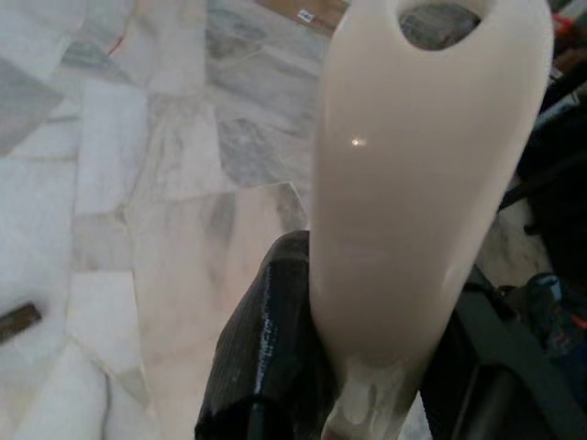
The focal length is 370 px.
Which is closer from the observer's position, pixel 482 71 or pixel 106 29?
pixel 482 71

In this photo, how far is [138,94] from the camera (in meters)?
0.905

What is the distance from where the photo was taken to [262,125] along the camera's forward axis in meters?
1.036

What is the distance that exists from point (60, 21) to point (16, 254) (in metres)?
0.601

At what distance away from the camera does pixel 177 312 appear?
72.1 cm

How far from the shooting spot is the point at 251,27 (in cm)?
122.0

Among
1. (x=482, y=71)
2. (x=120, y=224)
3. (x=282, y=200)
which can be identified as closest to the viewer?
(x=482, y=71)

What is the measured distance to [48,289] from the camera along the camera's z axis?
2.121 ft

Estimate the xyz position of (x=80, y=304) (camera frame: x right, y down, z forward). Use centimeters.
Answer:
(-37.8, 15.8, 65.6)

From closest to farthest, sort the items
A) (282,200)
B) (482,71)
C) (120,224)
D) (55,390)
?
(482,71)
(55,390)
(120,224)
(282,200)

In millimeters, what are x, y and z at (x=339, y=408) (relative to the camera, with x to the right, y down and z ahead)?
(8, 36, 69)

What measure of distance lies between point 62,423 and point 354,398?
688 mm

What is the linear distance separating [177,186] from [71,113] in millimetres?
279

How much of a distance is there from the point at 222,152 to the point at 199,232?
0.229 m

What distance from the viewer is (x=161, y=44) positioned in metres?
1.012

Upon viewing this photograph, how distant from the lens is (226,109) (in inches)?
39.48

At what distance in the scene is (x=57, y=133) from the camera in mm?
790

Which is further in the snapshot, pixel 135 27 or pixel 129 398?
pixel 135 27

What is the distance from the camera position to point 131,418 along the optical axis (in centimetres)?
61.1

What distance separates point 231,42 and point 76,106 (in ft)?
1.694

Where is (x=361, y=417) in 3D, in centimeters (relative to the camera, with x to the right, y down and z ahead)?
(1.3, 3.8, 6.9)

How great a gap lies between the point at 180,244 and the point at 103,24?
2.068 feet

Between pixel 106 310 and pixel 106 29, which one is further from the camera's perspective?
pixel 106 29
